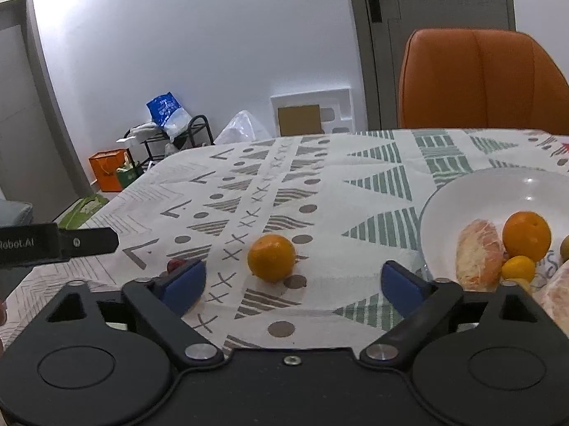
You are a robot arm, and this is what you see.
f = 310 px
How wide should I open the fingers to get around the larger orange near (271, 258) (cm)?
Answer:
Approximately 3.8 cm.
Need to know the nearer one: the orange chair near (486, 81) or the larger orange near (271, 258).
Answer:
The larger orange.
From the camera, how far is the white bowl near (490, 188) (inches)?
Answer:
Approximately 9.4 in.
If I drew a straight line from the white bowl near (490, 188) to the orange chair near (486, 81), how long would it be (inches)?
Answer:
Approximately 20.2 in.
